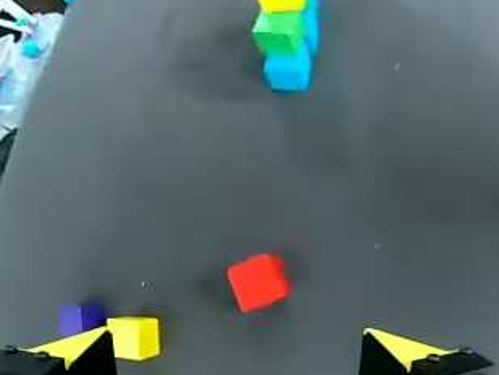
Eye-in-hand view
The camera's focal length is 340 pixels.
[request] Should the camera swing left or right to carry the purple cube at <78, 319> away from the centre of the view?
[reply] right
[request] If this photo were rotated 90 degrees counterclockwise, would the purple cube at <78, 319> end up below or above the red cube at <257, 278>?
[reply] below
